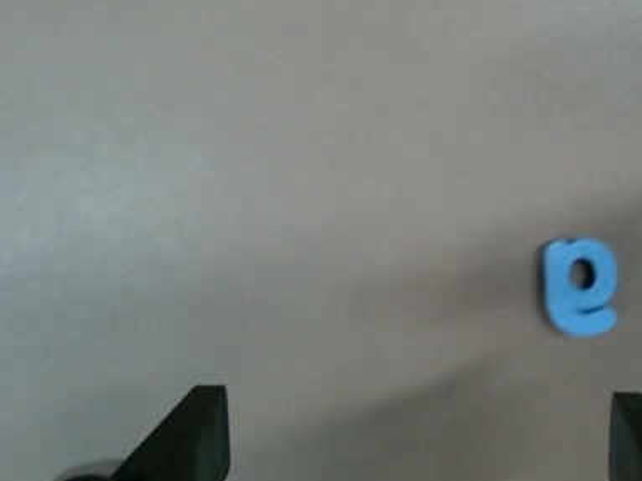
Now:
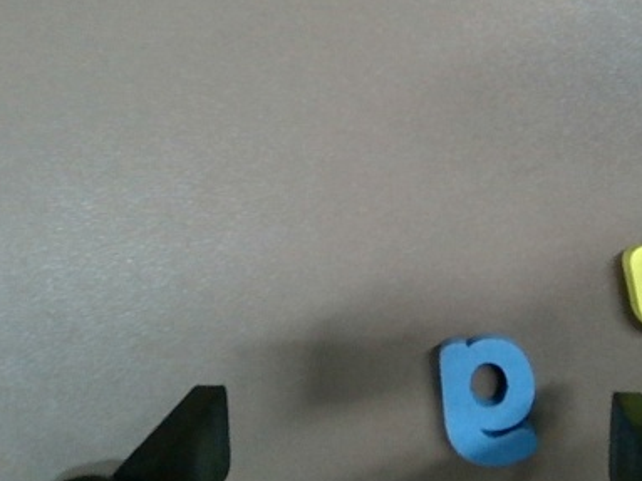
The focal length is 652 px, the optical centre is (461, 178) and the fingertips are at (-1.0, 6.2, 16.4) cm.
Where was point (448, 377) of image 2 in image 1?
[551, 268]
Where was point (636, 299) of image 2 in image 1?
out of view
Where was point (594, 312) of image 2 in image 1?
out of view
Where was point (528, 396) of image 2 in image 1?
[612, 285]
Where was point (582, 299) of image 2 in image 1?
out of view
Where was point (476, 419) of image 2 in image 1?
[571, 300]
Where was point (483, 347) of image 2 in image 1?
[579, 246]
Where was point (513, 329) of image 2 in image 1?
[603, 234]
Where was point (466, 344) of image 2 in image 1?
[566, 243]
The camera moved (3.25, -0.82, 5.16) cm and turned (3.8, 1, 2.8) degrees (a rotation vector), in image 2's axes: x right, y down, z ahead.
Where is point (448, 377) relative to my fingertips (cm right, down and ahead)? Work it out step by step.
Match in image 1: (551, 268)
Lens distortion: small
Without the rotation = (551, 268) rotated by (-3.8, -1, -2.8) degrees = (546, 308)
Parallax in x = 546 - 448 = 98 px
Pixels from centre = 546 - 461 = 85 px
Depth = (focal length * move right - pixels from centre * move ahead) / parallax = (652 * 3.25 - 85 * 5.16) / 98 = (2119 - 438.6) / 98 = 1680.4 / 98 = 17.1 cm
Right of the camera = (x - centre x) * depth / focal length = (448 - 461) * 17.1 / 652 = -0.3 cm
Down from the camera = (y - centre y) * depth / focal length = (377 - 178) * 17.1 / 652 = 5.2 cm
Offset = (right, down, depth) - fingertips = (-0.3, 5.2, 17.1) - (-1.0, 6.2, 16.4) = (0.7, -1.0, 0.7) cm
If I closed now, would that point be between the fingertips? maybe
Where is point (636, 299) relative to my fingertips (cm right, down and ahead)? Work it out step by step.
Match in image 1: out of view, so can't triangulate
Depth by eye ~ 17.0 cm
Right of the camera = (x - centre x) * depth / focal length = (636 - 461) * 17.0 / 652 = 4.6 cm
Down from the camera = (y - centre y) * depth / focal length = (299 - 178) * 17.0 / 652 = 3.2 cm
Offset = (right, down, depth) - fingertips = (4.6, 3.2, 17.0) - (-1.0, 6.2, 16.4) = (5.6, -3.0, 0.6) cm
If I closed now, would that point be between the fingertips? no
